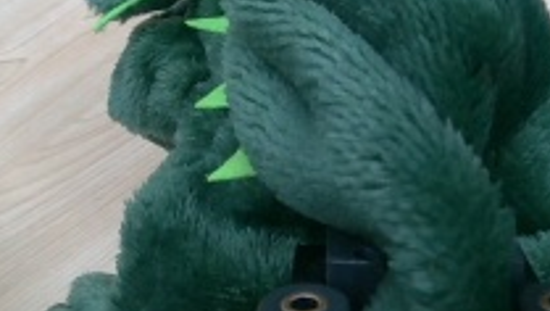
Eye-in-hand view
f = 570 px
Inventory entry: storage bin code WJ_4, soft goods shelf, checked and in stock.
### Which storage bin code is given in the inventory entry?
WJ_4

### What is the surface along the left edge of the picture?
It is a light surface with a wood-grain look.

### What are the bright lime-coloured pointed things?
They are small spikes or claws attached to a dark green furry item.

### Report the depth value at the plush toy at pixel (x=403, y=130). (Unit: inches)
The plush toy at pixel (x=403, y=130) sits about 2.6 inches away.

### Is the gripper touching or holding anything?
The dark gripper parts at the bottom are up against something covered in green fur.

